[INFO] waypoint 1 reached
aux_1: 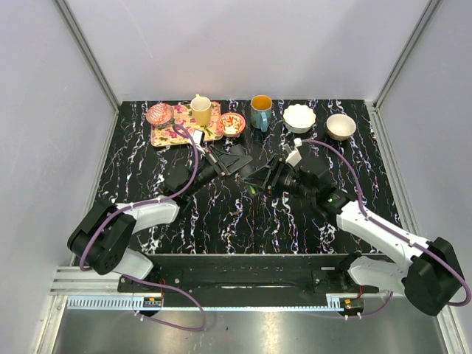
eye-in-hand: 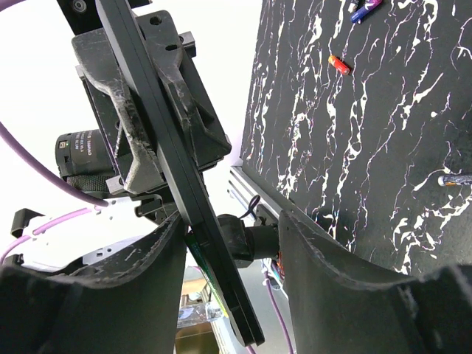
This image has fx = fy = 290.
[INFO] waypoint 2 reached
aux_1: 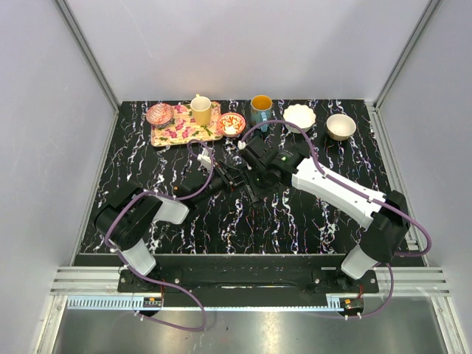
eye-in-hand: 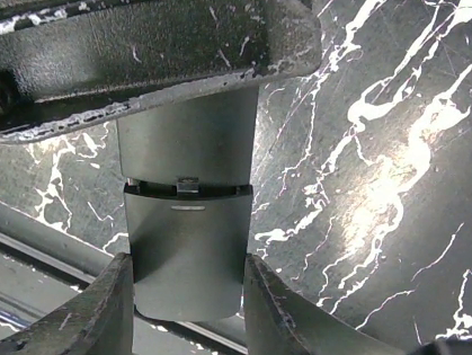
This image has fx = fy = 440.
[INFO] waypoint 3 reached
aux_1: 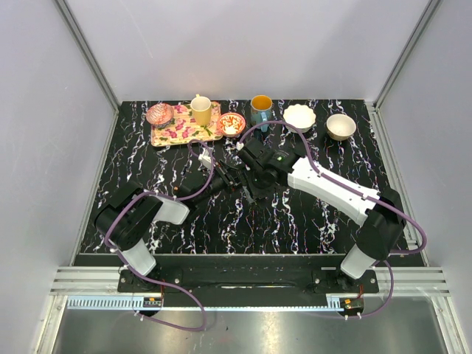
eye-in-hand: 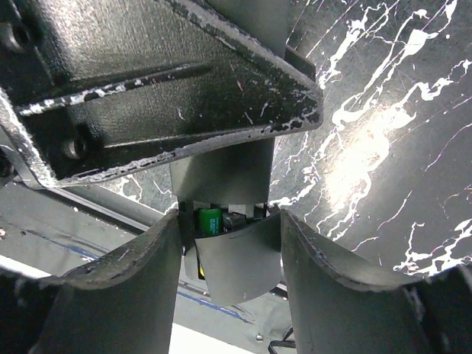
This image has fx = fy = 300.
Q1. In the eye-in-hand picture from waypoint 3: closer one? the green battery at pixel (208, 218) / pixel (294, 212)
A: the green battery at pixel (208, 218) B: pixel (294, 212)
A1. A

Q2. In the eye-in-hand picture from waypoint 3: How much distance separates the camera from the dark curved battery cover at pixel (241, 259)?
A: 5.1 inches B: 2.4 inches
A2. A

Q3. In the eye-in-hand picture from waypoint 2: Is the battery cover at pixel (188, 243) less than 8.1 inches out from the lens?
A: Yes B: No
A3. A

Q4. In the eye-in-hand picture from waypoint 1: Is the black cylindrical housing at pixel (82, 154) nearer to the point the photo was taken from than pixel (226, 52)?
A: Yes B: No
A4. A

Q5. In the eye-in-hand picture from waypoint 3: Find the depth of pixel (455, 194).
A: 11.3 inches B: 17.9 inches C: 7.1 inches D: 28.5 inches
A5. A

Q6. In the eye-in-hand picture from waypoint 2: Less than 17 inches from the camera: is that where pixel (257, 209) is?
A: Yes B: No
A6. A

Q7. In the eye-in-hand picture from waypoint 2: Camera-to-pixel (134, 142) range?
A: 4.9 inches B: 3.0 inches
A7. A

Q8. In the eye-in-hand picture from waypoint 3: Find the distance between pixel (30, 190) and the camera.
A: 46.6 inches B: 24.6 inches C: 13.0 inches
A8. C

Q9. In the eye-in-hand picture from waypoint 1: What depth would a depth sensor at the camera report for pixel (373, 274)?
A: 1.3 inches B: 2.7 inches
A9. B

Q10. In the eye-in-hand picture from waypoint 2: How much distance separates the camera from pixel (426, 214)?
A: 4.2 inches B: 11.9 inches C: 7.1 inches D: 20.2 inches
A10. B

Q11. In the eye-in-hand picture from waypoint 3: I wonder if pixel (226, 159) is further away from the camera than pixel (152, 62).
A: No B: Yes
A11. B

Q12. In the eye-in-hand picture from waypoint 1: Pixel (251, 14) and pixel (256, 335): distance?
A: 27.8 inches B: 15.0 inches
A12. A

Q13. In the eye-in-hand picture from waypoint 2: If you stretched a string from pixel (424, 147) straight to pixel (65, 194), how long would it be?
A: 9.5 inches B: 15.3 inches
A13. A

